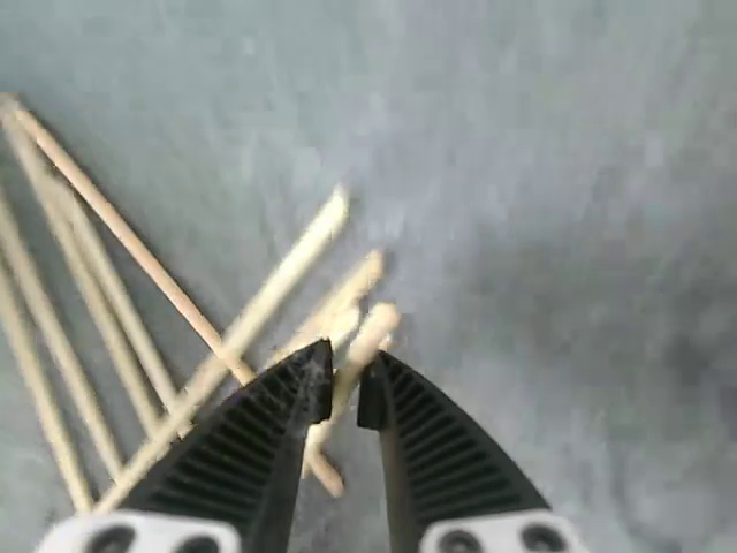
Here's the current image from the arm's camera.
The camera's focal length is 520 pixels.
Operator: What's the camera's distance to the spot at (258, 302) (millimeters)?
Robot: Approx. 205 mm
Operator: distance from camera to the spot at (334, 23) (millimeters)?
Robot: Approx. 201 mm
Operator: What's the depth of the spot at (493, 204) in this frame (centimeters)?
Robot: Approx. 19 cm
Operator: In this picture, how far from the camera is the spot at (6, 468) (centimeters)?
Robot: Approx. 23 cm
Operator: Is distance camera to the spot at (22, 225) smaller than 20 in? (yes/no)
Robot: Yes
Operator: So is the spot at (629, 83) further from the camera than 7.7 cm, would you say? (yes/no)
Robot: Yes
